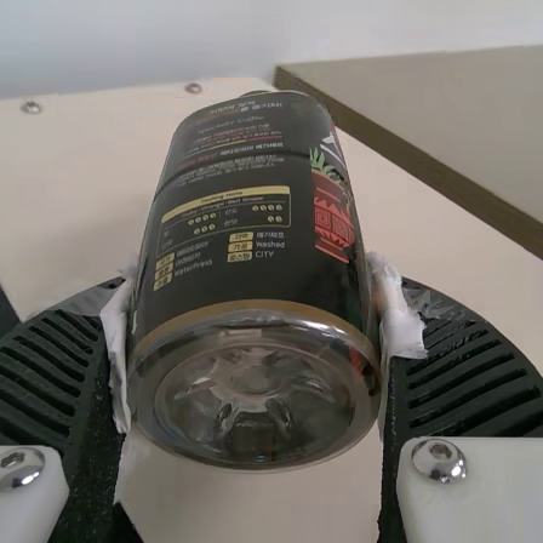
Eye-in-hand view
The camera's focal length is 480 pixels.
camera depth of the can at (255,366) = 4 in
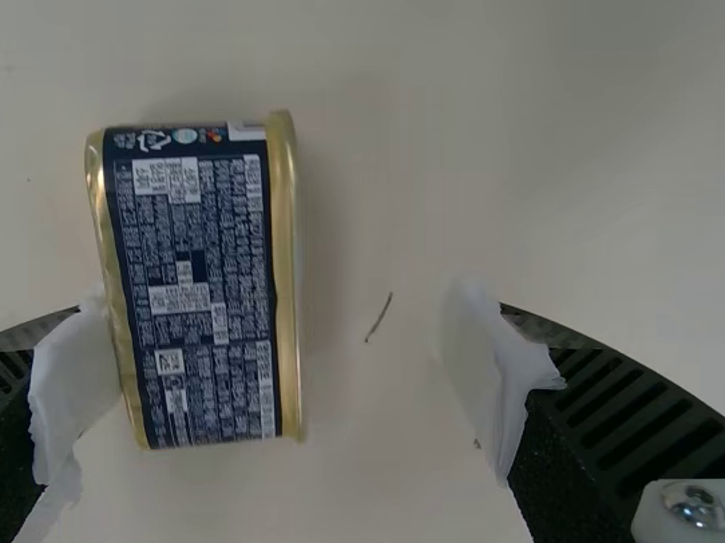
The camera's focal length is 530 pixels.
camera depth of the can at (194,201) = 5 in
